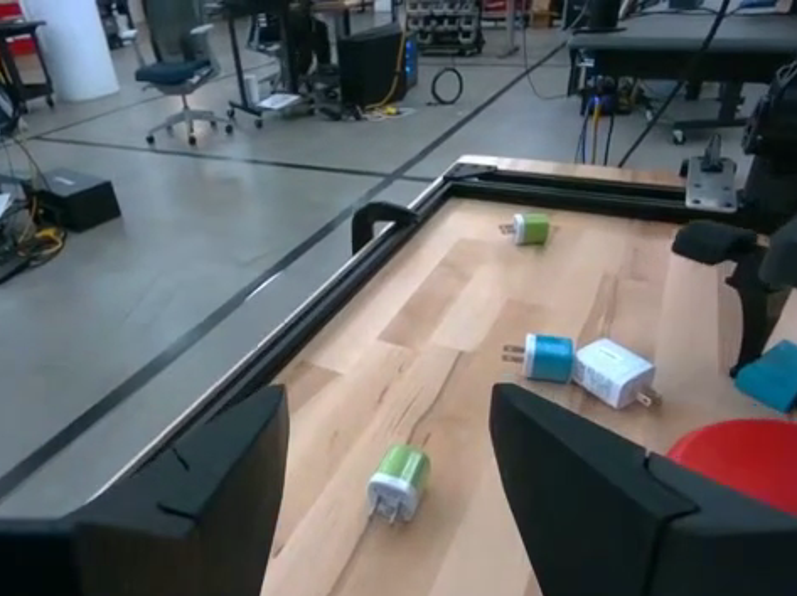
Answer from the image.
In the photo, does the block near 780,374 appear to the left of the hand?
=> no
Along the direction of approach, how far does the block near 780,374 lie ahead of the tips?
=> 24.1 cm along the approach axis.
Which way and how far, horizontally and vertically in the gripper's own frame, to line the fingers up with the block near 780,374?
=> The gripper should go 29.3 cm right and 11.6 cm down.
